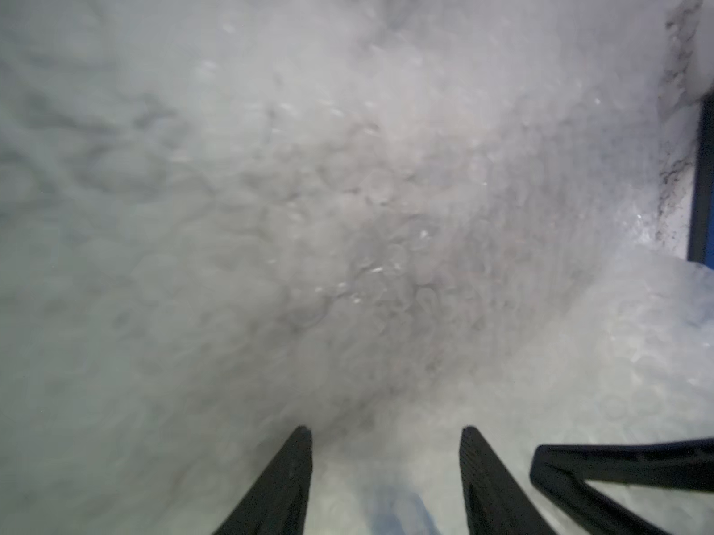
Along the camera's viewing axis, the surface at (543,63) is 11 centimetres out.
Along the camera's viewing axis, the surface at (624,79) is 13 centimetres out.
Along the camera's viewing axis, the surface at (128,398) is 8 centimetres out.
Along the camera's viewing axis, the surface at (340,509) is 11 centimetres out.
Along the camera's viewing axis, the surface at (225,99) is 8 centimetres out.
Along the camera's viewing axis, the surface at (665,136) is 15 centimetres out.
